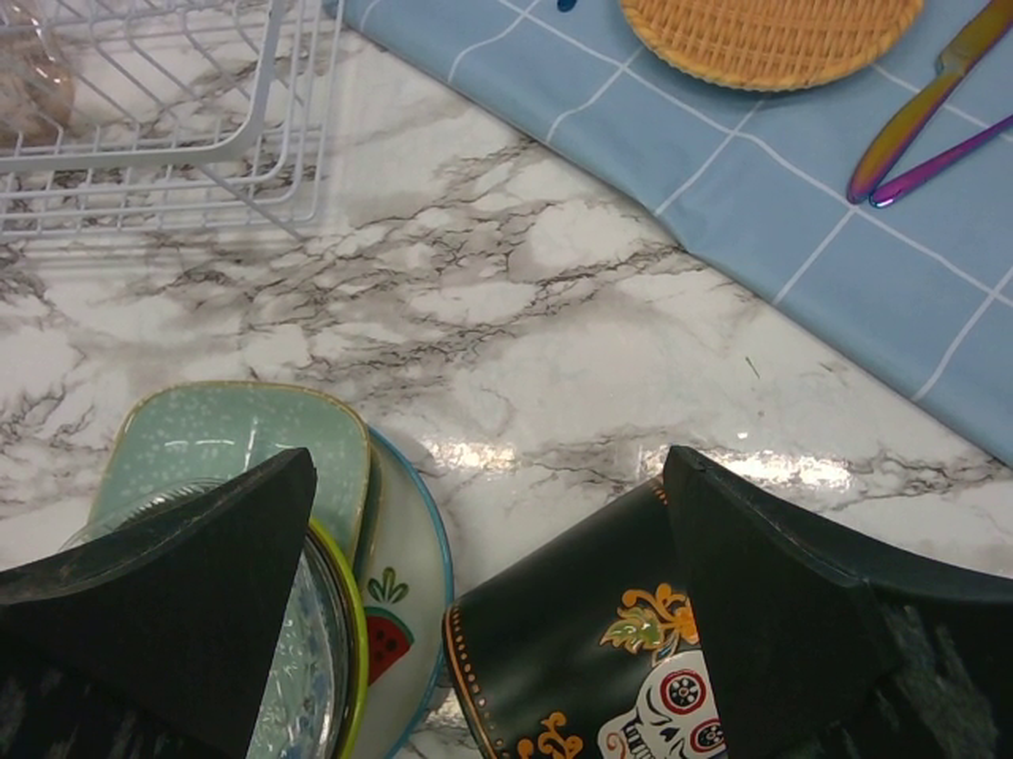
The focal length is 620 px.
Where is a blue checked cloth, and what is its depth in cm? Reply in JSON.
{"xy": [792, 206], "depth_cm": 34.4}
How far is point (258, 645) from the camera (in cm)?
11.7
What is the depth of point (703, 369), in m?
0.334
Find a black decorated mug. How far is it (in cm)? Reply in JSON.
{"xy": [586, 666], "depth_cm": 21.2}
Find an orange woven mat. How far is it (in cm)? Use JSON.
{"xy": [760, 32], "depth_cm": 36.5}
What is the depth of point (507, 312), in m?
0.359
